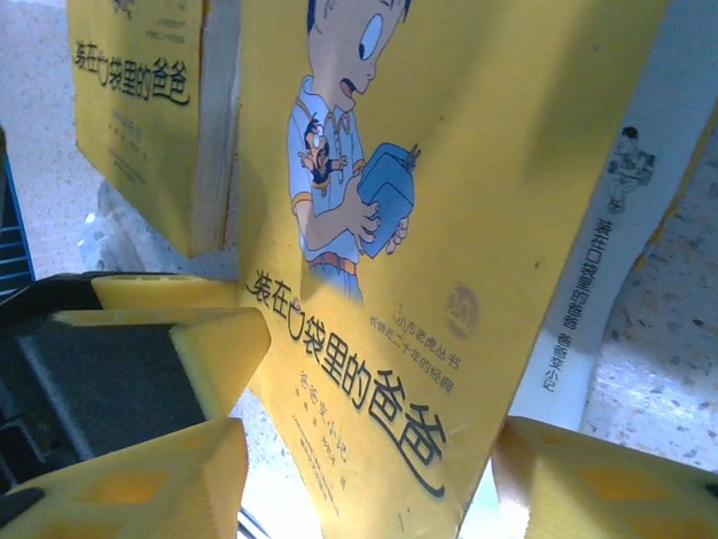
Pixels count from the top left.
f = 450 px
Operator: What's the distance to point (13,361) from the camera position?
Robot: It's roughly 11.5 cm from the lens.
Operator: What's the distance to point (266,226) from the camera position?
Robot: It's roughly 16.6 cm from the lens.
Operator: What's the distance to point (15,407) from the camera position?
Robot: It's roughly 11.8 cm from the lens.
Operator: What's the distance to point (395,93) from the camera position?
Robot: It's roughly 10.2 cm from the lens.
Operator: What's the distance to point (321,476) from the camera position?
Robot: It's roughly 16.3 cm from the lens.
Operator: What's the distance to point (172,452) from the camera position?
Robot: It's roughly 7.5 cm from the lens.
